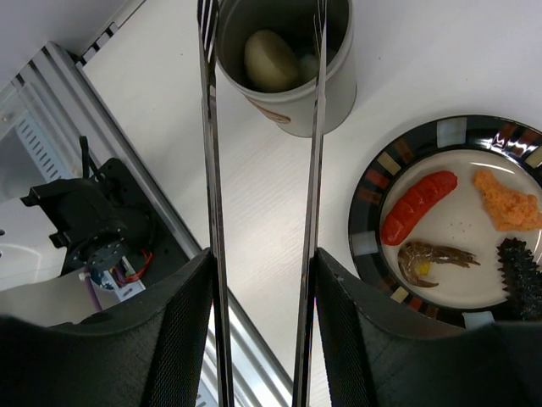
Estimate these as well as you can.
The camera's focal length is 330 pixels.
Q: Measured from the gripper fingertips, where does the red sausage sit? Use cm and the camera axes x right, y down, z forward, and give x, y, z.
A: (16.4, -4.0, 17.2)
